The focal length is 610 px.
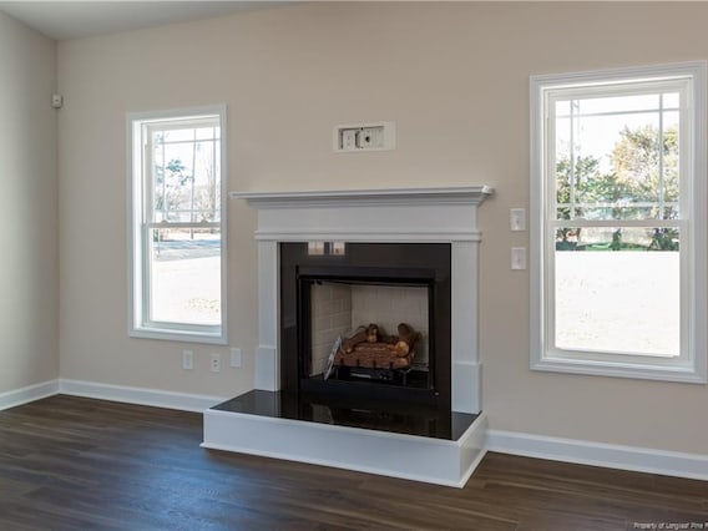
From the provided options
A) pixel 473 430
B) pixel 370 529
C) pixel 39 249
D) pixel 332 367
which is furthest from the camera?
pixel 39 249

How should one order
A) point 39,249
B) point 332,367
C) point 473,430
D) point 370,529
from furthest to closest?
point 39,249 → point 332,367 → point 473,430 → point 370,529

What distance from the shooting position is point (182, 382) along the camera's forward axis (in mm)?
4363

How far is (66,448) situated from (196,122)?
89.5 inches

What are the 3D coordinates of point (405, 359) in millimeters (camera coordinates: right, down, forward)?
(319, 579, 3747)

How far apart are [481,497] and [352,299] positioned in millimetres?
1661

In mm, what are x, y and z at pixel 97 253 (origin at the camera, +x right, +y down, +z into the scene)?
(-1932, -89, 4651)

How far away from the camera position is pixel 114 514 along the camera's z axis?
271cm

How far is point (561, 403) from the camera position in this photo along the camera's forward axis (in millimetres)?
3328

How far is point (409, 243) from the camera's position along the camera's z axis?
3.60 metres

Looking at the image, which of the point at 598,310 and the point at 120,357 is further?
the point at 120,357

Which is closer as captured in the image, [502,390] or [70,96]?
[502,390]

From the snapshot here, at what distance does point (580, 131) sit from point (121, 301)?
3.37 m

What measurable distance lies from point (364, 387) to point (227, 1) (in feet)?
8.62

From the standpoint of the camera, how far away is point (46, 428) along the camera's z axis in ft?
12.9

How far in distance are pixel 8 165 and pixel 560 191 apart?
3.79m

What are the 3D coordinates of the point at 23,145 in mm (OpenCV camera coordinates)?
(-2427, -883, 4534)

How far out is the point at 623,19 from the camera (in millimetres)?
3140

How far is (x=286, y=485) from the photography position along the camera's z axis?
2993 mm

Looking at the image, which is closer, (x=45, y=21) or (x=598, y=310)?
(x=598, y=310)

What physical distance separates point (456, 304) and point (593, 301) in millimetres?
755

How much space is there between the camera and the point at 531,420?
3393mm

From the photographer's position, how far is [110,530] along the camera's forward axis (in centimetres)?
257
